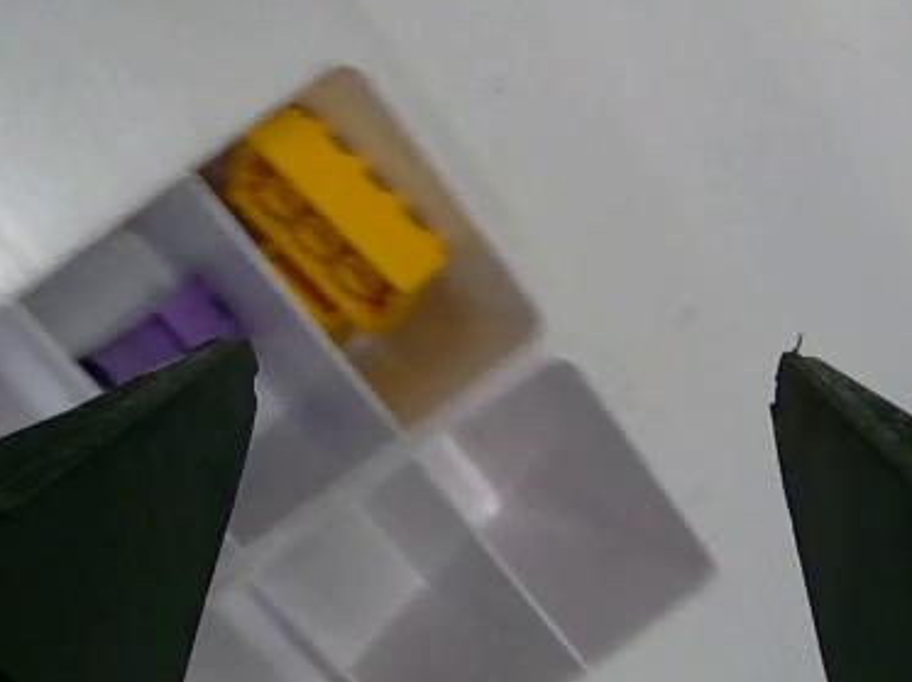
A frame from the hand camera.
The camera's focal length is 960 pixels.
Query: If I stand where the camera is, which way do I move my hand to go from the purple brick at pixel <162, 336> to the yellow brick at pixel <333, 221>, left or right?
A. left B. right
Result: B
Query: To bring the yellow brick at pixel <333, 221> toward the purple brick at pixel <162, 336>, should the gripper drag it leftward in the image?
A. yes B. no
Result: A
